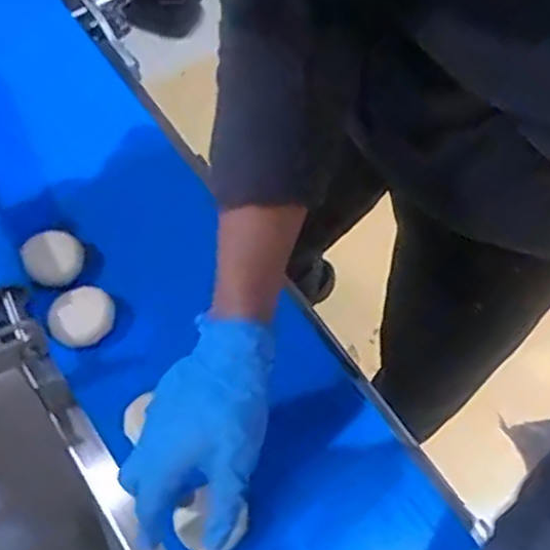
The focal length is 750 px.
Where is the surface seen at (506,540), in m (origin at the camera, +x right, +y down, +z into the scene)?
(0.136, 0.156, 0.433)

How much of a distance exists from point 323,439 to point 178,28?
4.419 ft

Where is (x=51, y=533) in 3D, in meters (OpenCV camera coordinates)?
(-0.347, 0.402, 1.156)

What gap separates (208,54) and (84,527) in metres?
1.08

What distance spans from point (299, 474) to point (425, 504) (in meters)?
0.10

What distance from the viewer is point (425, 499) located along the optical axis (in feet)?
1.94

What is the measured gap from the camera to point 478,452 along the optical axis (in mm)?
1324

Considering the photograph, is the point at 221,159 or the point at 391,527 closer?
the point at 221,159

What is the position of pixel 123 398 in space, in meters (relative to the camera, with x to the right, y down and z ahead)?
(-0.126, 0.103, 0.622)

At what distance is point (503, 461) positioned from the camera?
4.296 ft

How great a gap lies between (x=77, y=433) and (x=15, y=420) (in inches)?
27.28

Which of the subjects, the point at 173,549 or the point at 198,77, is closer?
the point at 173,549

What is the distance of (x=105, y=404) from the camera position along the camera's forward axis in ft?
2.03

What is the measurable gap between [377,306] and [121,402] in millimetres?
859

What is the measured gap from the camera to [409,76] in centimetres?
46.6

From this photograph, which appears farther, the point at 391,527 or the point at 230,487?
the point at 391,527

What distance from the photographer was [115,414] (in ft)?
2.02

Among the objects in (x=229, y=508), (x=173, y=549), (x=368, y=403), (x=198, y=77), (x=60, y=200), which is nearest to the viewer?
(x=229, y=508)

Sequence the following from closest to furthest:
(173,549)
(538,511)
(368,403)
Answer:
(538,511), (173,549), (368,403)

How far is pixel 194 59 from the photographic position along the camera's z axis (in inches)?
69.75

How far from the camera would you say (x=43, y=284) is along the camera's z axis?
638 millimetres

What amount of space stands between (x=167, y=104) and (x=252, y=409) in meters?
1.31

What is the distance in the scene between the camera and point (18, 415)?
125.7cm
